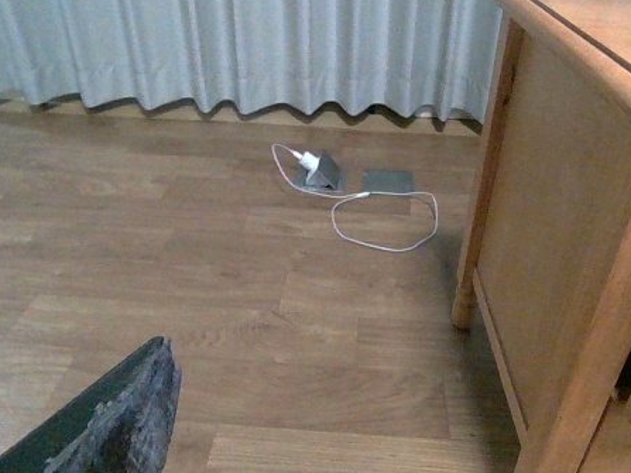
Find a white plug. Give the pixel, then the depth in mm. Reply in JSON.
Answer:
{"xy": [308, 163], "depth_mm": 1384}

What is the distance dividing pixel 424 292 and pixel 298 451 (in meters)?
0.40

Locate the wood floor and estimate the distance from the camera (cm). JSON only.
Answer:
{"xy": [177, 281], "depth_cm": 103.2}

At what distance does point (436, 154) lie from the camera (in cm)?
152.8

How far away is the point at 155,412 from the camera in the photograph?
0.304 ft

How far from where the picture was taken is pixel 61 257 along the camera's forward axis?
1.09 meters

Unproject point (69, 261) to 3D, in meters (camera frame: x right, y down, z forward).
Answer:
(-0.460, 0.048, 1.080)

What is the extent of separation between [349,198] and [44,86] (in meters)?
1.03

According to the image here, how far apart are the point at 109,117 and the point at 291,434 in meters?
1.25

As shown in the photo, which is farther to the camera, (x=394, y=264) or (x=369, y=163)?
(x=369, y=163)

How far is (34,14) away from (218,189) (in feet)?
2.60

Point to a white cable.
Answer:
(383, 218)

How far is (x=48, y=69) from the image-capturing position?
1.68 metres

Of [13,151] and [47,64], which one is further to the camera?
[47,64]

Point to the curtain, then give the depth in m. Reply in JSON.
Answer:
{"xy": [177, 0], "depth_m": 1.520}

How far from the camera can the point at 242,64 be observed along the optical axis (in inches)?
62.59

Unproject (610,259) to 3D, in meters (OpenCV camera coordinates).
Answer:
(0.198, 0.015, 0.365)

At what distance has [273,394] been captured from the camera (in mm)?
810

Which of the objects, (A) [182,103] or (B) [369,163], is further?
(A) [182,103]

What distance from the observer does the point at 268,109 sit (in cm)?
173.5

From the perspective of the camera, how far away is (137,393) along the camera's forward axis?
0.278 ft
